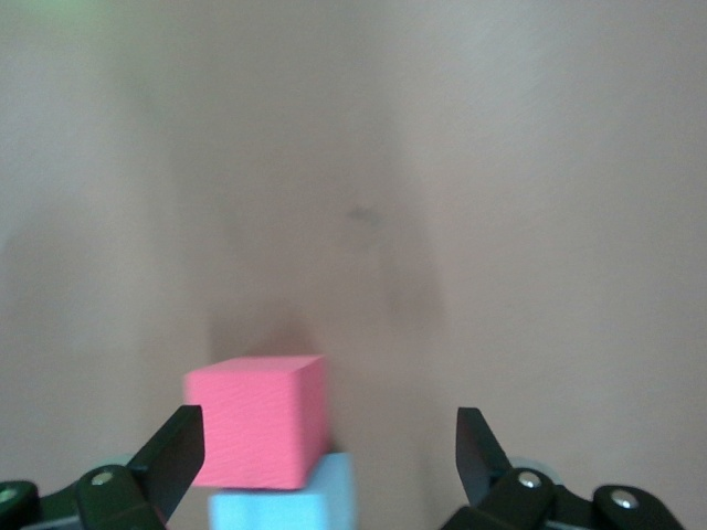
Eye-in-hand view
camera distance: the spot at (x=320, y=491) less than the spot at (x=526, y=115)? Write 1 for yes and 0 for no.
1
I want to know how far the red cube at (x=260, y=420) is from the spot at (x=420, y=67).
23.0 centimeters
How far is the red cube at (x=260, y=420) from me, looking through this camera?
21.7 centimeters
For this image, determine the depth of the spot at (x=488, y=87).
26.2 centimeters
